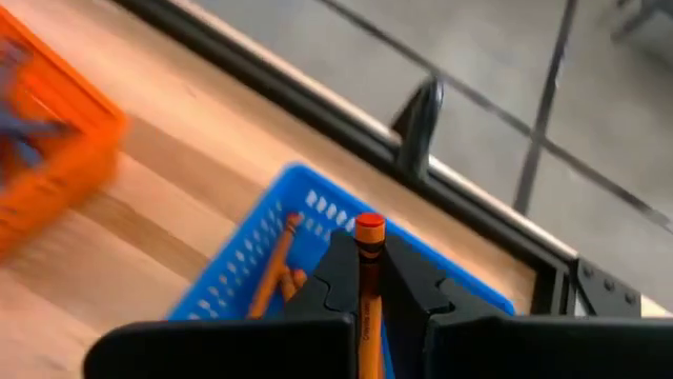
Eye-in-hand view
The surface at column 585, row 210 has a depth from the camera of 166.4 cm.
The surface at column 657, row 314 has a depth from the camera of 29.2 cm.
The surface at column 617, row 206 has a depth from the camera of 175.1 cm.
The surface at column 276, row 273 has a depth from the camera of 18.9 cm.
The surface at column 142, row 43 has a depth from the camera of 26.1 cm.
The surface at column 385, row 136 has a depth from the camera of 27.2 cm.
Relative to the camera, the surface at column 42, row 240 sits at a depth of 18.8 cm.
